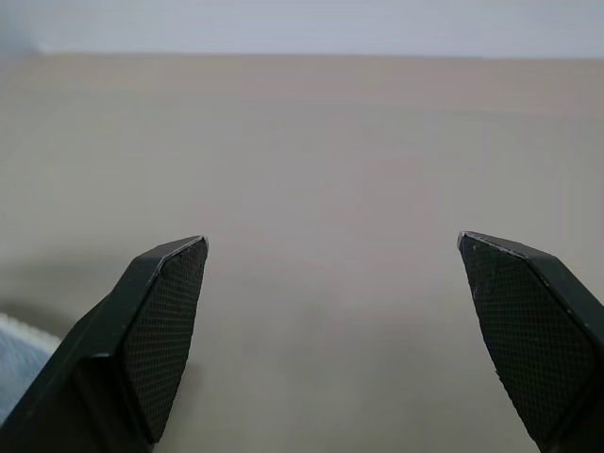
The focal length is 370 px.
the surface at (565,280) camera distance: 7 centimetres
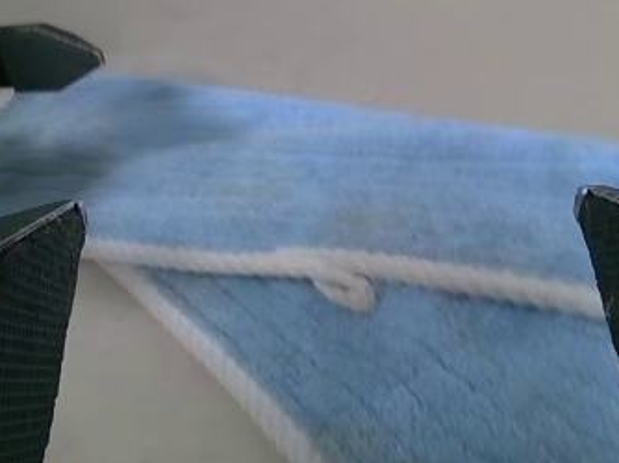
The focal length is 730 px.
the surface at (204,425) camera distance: 23 centimetres
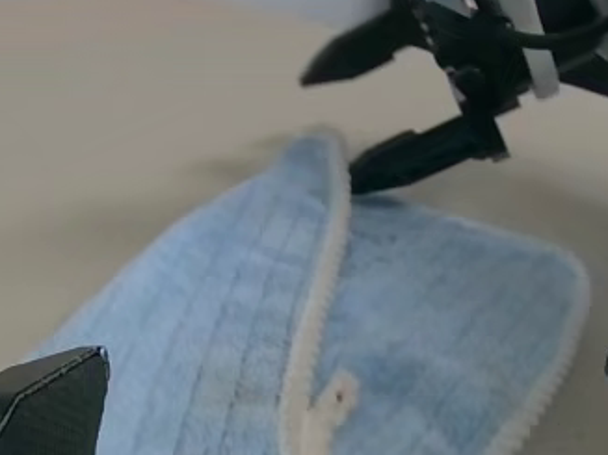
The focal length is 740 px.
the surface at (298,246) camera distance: 31 centimetres
